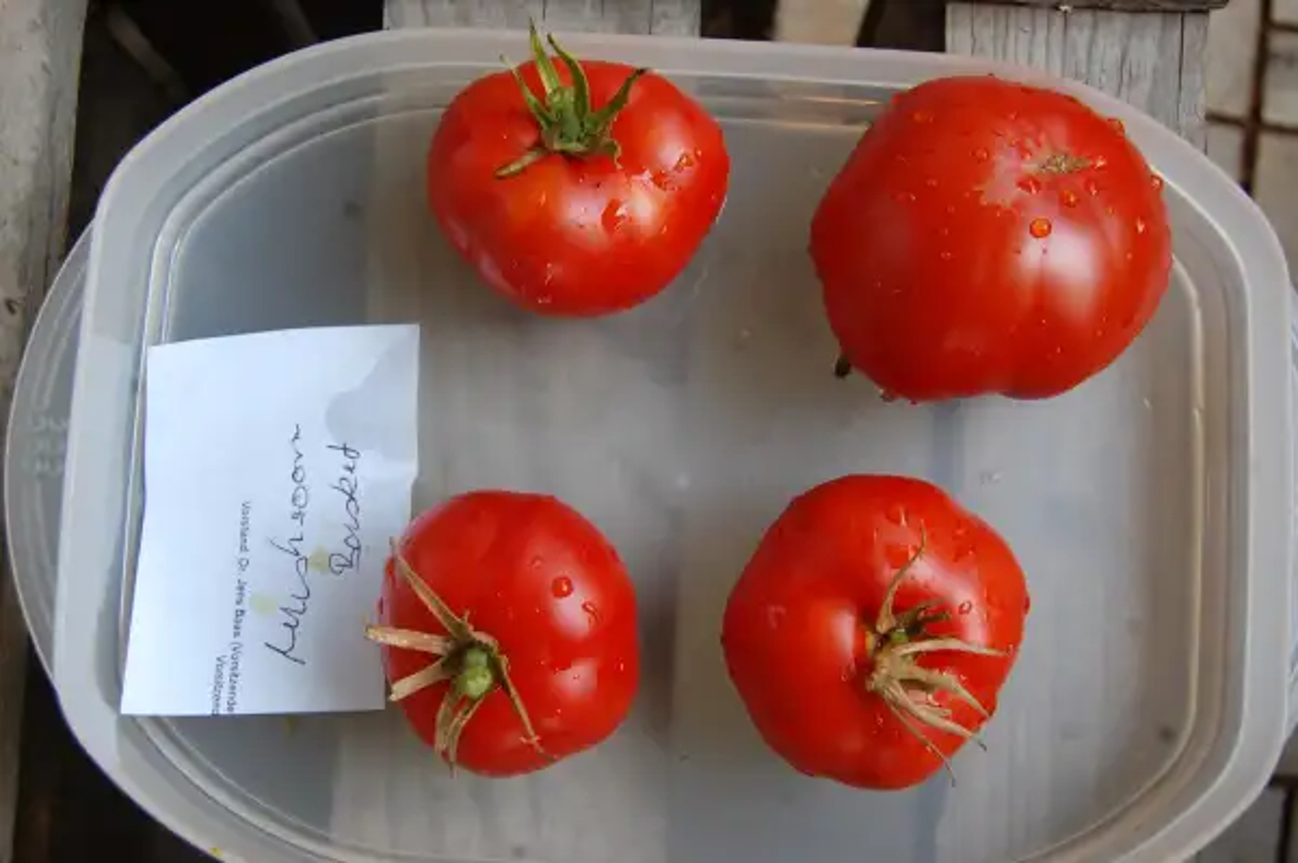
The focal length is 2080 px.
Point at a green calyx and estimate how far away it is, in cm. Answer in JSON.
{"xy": [567, 111], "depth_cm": 46.4}
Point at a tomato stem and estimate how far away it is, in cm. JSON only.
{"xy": [914, 675], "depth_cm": 44.4}
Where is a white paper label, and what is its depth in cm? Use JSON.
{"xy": [269, 518], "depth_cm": 53.9}
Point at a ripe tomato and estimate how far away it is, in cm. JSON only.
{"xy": [989, 245], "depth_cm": 46.9}
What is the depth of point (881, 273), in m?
0.483
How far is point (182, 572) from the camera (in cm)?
53.7
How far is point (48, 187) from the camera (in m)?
0.561
